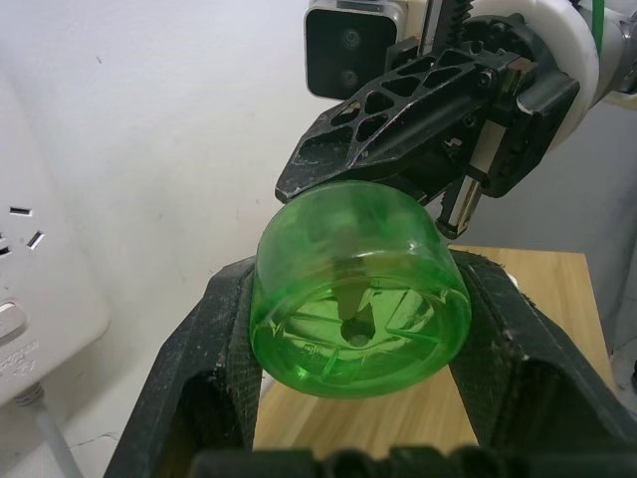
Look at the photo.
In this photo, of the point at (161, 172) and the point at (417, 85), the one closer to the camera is the point at (417, 85).
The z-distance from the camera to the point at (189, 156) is 0.334 m.
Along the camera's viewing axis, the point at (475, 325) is 0.073 m out.
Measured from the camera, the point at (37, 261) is 0.189 m away.
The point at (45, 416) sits 0.223 m from the camera.
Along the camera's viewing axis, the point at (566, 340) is 0.064 m out.
